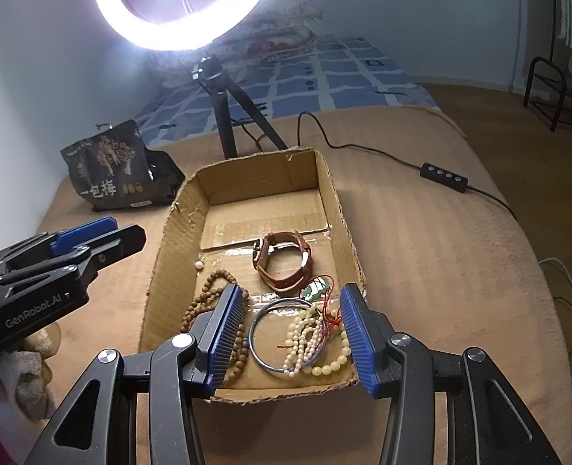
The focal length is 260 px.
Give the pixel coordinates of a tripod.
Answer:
[225, 118]

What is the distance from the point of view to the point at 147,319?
0.193 metres

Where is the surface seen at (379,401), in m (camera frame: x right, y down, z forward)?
(0.075, 0.138, 0.172)

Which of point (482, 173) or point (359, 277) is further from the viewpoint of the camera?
point (482, 173)

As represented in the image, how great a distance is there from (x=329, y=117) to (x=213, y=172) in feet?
0.879

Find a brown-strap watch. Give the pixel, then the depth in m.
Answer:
(284, 263), 0.275 m

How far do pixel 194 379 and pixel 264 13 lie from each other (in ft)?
3.527

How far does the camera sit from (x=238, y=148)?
45.5cm

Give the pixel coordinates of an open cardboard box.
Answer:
[340, 199]

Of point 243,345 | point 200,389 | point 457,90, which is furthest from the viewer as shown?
point 457,90

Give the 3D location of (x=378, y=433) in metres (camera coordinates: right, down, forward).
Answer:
(0.072, 0.161, 0.155)

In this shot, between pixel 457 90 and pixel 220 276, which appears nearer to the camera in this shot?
pixel 220 276

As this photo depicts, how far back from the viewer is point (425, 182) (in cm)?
31.4

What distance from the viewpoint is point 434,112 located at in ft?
1.405

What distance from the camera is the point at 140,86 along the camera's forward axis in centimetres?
86.6

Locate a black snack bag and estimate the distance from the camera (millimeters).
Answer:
(117, 169), 358 millimeters

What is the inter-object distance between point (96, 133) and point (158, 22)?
2.198 feet

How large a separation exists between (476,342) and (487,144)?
3.555 ft

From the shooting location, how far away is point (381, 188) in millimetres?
322

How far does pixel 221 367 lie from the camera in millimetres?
78

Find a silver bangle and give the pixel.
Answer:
(263, 336)

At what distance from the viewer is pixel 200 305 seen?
0.252 m
